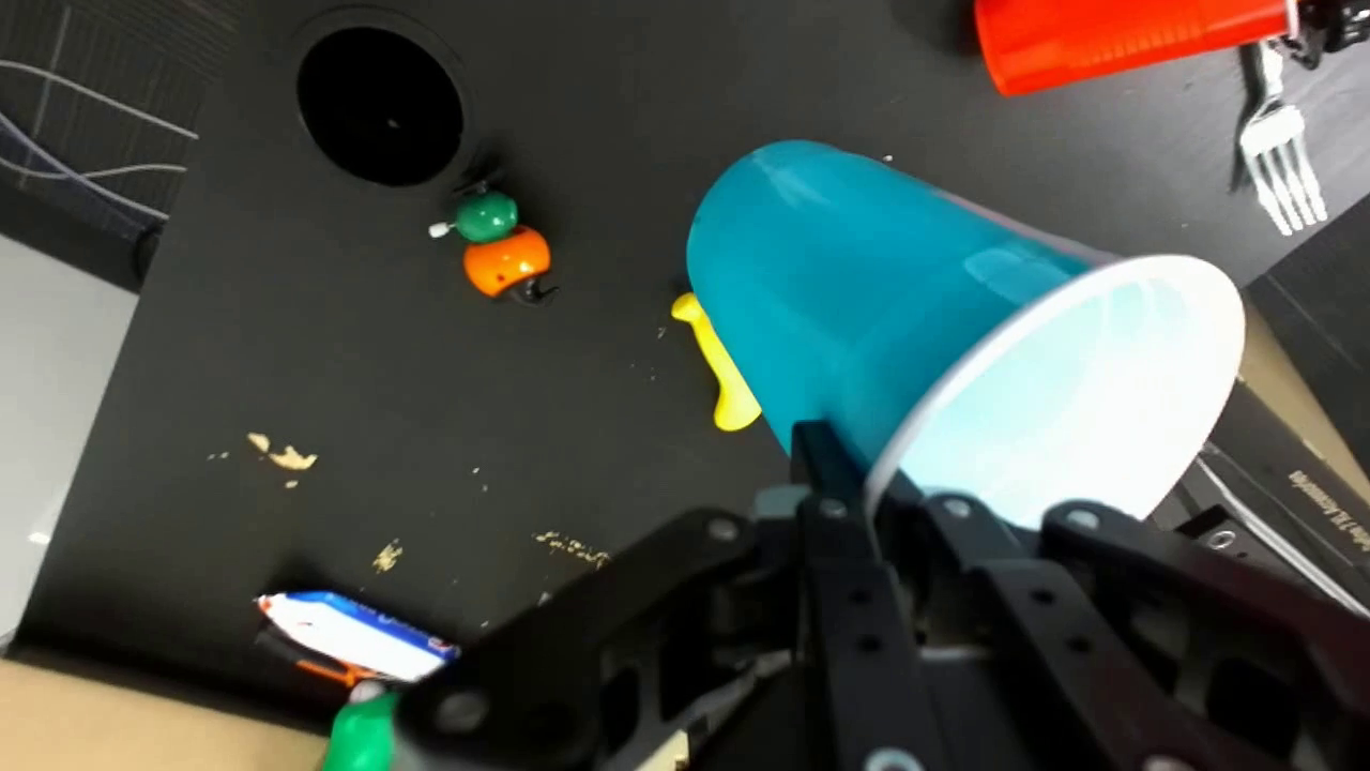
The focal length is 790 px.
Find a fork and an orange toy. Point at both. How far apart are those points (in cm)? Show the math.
Fork: at (1272, 132), depth ≈ 40.1 cm
Orange toy: at (506, 263), depth ≈ 39.8 cm
Gap across the image ≈ 39.5 cm
Depth gap = 40.1 - 39.8 = 0.3 cm
Straight-line distance = sqrt(gap across the image^2 + depth gap^2) = sqrt(39.5^2 + 0.3^2) = 39.5 cm
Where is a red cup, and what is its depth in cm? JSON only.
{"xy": [1053, 41], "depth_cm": 32.1}
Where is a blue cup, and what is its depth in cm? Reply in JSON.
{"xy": [987, 346], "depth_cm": 13.0}
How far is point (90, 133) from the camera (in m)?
1.081
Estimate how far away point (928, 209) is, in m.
0.174
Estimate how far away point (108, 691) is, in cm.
57.4
